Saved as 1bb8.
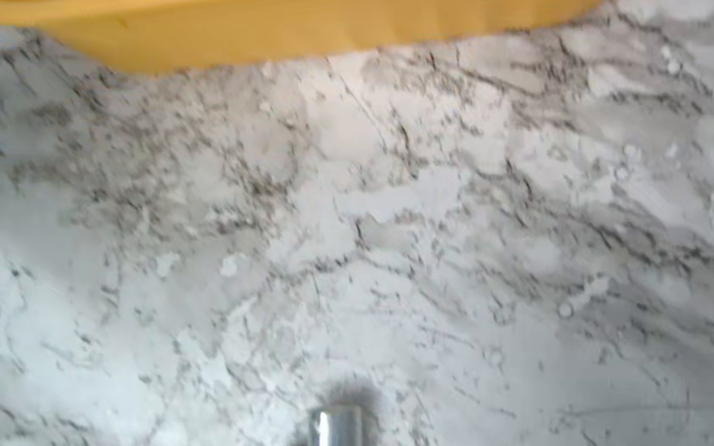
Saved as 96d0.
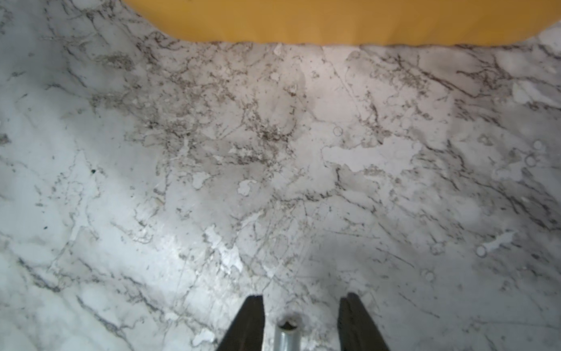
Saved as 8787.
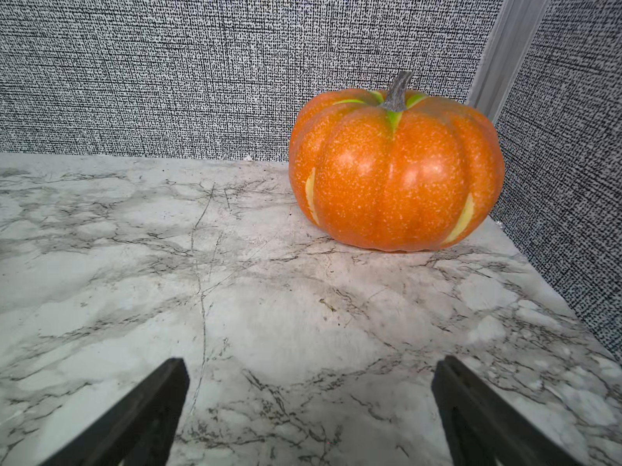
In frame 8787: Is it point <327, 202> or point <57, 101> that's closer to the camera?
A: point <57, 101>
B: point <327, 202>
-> B
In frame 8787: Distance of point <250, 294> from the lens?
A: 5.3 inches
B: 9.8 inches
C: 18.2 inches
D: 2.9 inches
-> B
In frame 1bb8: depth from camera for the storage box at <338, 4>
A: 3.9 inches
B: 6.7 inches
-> B
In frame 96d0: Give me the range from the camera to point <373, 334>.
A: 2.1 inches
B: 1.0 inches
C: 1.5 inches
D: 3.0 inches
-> D
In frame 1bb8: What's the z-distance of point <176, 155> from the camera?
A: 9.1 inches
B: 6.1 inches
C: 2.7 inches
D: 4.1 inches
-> A
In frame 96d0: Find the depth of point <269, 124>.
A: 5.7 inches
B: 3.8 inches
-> A
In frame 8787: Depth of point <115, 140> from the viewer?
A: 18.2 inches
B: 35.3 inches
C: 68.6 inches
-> A
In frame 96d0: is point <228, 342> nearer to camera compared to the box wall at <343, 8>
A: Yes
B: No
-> A
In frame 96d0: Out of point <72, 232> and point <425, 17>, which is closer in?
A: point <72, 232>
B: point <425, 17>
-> B
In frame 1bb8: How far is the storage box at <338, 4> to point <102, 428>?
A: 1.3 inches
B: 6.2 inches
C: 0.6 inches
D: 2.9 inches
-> B
